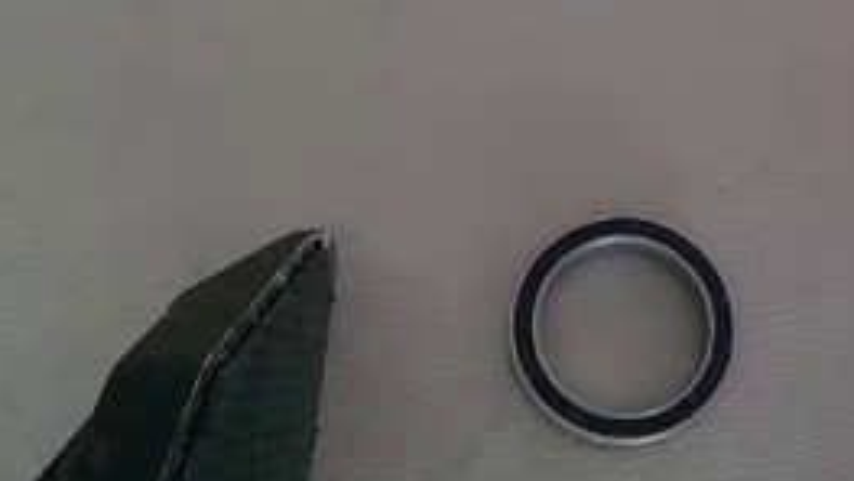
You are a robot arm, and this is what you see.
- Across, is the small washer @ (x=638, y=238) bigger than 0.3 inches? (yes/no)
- yes
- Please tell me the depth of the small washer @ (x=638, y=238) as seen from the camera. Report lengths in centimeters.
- about 11.3 centimeters
